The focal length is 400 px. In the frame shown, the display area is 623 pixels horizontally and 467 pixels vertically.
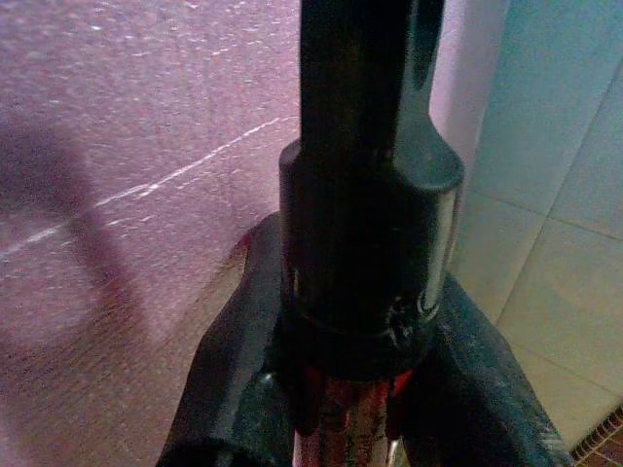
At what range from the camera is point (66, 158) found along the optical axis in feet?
0.20

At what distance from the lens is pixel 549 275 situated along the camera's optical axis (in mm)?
463

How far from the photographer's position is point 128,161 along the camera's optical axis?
0.07 meters

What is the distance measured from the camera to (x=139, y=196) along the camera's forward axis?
0.07 metres

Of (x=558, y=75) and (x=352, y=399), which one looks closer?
(x=352, y=399)

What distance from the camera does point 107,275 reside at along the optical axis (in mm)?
76

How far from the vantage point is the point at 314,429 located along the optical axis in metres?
0.07

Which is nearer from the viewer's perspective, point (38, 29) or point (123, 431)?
point (38, 29)

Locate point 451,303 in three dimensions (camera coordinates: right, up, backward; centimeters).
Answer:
(2.2, -1.1, -6.4)

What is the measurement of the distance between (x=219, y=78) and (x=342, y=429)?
0.07 meters

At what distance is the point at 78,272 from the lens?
0.235ft

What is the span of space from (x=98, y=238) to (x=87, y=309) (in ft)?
0.05

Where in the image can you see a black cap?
[365,215]

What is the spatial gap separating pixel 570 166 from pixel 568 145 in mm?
23

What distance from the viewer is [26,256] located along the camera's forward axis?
6.3 centimetres

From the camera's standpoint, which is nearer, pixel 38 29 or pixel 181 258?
pixel 38 29

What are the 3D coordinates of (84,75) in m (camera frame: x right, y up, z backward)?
(-0.035, 0.024, -0.060)
